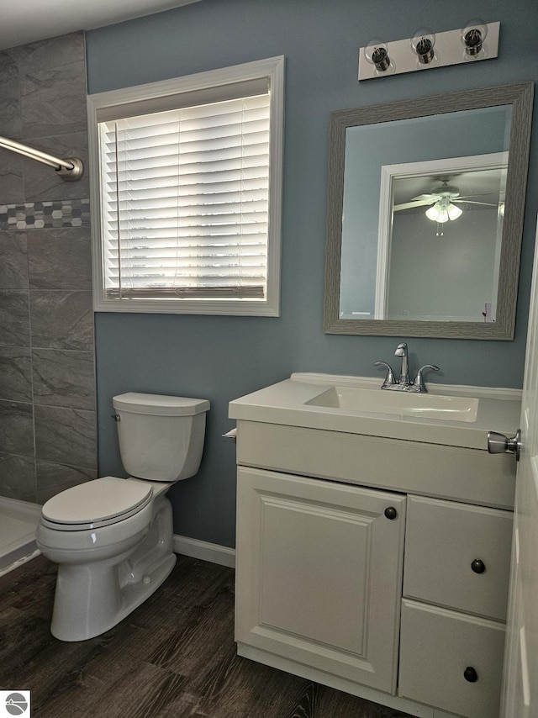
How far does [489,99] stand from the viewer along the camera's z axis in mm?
1588

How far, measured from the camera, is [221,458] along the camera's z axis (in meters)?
2.18

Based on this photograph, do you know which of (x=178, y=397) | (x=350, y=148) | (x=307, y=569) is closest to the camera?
(x=307, y=569)

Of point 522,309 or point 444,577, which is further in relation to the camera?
point 522,309

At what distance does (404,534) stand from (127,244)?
172 cm

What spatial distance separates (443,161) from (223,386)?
1.22m

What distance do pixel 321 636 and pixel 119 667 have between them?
2.23ft

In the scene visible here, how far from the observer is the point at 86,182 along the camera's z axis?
232 cm

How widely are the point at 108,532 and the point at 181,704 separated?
566mm

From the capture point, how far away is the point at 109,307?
7.65 feet

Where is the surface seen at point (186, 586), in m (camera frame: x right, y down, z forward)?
(-0.35, 0.96, 2.06)

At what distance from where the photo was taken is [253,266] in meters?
2.04

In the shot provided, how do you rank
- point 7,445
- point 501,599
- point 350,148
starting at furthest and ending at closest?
point 7,445 → point 350,148 → point 501,599

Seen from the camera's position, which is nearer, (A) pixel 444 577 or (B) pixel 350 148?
(A) pixel 444 577

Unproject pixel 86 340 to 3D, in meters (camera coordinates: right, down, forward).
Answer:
(-0.91, -0.09, 2.43)

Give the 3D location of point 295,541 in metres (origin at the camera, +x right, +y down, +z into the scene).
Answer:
(0.08, 0.56, 1.50)

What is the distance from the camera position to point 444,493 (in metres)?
1.30

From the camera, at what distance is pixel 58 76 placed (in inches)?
91.6

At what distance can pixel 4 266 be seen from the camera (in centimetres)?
259

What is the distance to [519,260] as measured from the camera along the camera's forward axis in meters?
1.60

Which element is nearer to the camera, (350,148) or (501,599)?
(501,599)

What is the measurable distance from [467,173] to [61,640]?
214 centimetres

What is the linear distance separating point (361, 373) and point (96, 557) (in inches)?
45.4
